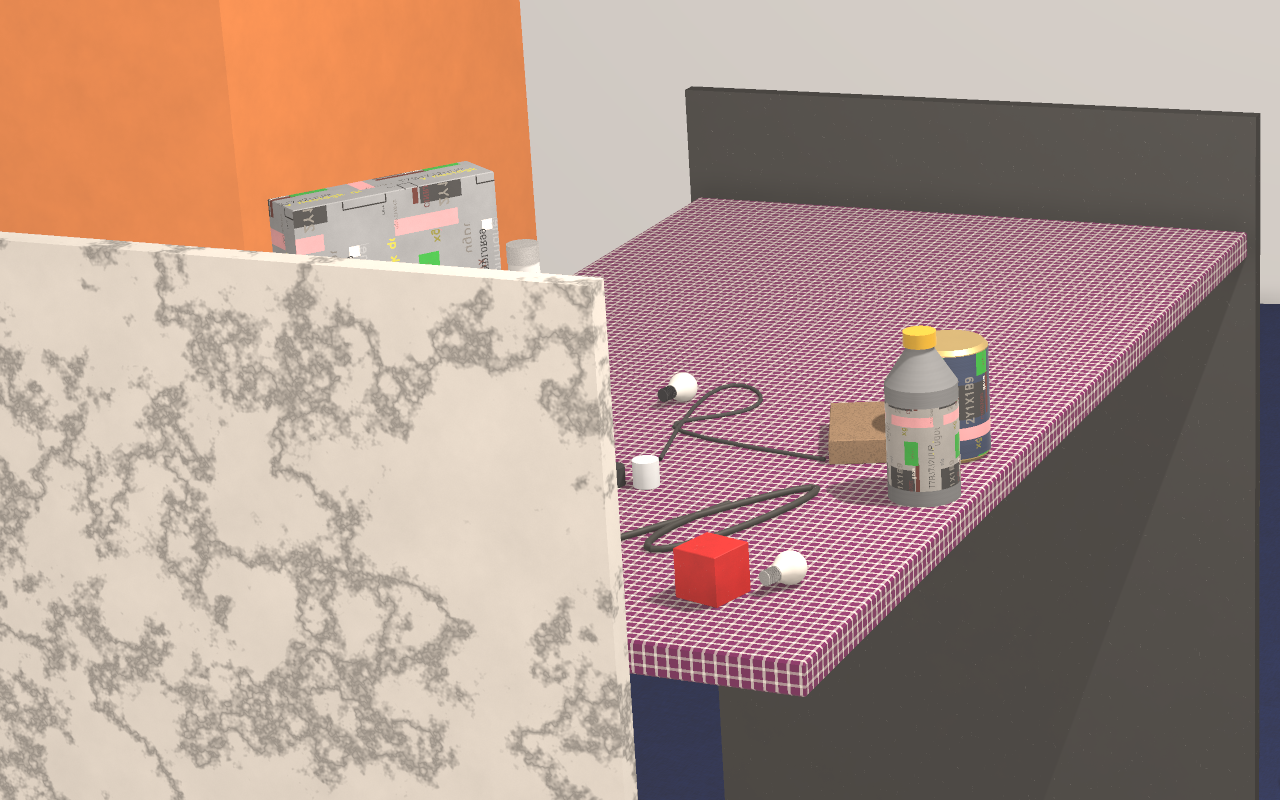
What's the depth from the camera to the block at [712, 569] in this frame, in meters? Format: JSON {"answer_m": 2.63}
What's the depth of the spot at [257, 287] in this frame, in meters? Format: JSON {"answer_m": 2.21}
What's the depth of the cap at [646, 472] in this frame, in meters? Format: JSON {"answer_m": 2.91}
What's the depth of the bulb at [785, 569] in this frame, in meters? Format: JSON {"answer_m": 2.66}
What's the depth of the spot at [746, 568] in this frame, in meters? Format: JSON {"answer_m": 2.66}
